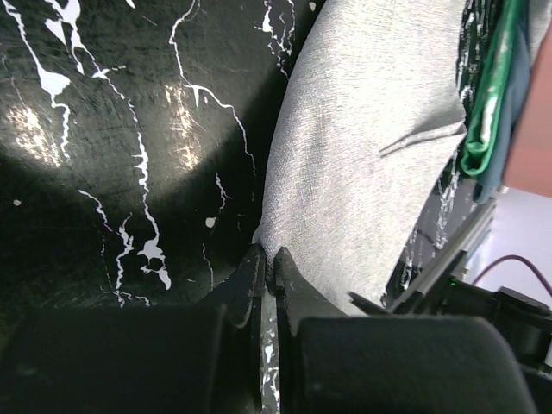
the depth at point (255, 18)? In centimeters, please. Roughly is fine.
15 cm.
checking depth order, point (84, 116) or point (346, 216) nearer the camera?
Point (84, 116).
How far is point (255, 18) to point (47, 92)? In centimeters, please. Roughly is fine.
9 cm.
is point (157, 181) closer than 20 cm to the camera
Yes.
What's the distance to point (47, 92) from the camera position? In centimeters, please. Roughly is fine.
10 cm.
